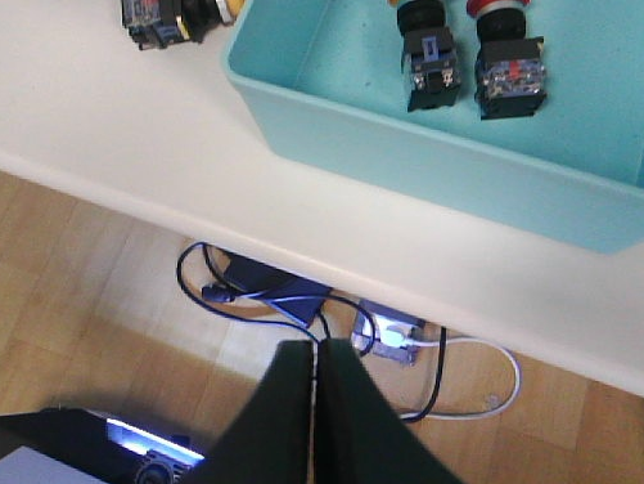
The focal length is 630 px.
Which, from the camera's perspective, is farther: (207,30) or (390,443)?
(207,30)

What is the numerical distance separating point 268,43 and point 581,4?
0.717ft

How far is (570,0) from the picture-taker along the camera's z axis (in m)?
0.42

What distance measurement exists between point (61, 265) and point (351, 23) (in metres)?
0.89

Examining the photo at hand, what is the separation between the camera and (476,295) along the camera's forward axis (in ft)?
1.23

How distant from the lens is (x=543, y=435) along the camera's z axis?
3.404 feet

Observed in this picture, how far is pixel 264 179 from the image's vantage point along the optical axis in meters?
0.40

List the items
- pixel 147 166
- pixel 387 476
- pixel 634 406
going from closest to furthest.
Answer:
pixel 387 476 → pixel 147 166 → pixel 634 406

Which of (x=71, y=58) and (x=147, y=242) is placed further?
(x=147, y=242)

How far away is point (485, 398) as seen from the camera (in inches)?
41.72

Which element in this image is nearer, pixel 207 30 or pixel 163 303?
pixel 207 30

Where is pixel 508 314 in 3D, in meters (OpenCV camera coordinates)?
(0.108, 0.042, 0.371)

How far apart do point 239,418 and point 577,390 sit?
42.67 inches

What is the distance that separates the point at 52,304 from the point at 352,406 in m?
1.14

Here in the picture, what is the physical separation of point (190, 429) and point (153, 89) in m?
0.76

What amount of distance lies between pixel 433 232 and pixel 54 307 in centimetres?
91.6

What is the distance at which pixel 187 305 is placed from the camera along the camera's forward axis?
1106 millimetres

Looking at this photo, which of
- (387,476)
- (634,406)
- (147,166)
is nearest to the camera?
(387,476)

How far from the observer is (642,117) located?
395 mm

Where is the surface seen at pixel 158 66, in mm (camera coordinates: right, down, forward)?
(-110, -118, 424)

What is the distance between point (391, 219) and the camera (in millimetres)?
389

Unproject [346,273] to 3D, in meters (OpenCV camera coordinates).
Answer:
(0.015, 0.019, 0.383)

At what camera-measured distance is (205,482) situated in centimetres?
7.0
